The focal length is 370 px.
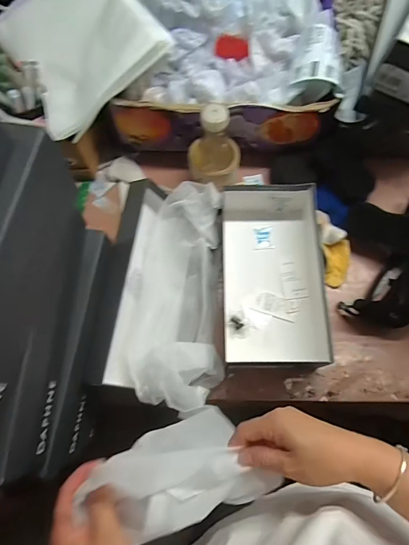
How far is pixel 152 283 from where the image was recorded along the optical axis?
0.58 m

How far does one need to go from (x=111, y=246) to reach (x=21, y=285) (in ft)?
0.72

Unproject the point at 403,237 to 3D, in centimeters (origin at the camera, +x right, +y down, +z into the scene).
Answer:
(34.4, -6.1, 63.3)

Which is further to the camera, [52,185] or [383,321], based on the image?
[383,321]

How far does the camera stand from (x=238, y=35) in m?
0.65

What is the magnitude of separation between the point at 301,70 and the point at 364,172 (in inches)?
8.06

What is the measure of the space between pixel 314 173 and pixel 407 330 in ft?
1.05

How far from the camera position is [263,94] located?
62.3cm

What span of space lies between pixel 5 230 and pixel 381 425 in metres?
1.05

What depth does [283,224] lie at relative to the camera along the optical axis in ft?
2.22

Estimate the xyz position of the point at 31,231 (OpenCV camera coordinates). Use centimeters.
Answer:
(-15.0, -3.5, 31.7)

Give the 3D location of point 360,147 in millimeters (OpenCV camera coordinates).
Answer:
(271, -217, 635)

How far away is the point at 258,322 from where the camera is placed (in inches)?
24.46

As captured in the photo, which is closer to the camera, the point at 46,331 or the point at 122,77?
the point at 46,331

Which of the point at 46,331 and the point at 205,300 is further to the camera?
the point at 205,300

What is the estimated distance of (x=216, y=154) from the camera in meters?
0.62

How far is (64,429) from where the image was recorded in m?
0.44

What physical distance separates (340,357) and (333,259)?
172 mm

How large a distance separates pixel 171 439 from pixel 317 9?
75.9 cm

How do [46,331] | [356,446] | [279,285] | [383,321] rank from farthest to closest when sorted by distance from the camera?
[279,285], [383,321], [46,331], [356,446]

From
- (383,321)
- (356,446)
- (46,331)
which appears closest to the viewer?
(356,446)

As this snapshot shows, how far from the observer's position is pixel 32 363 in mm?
357

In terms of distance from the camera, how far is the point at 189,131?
2.154 ft
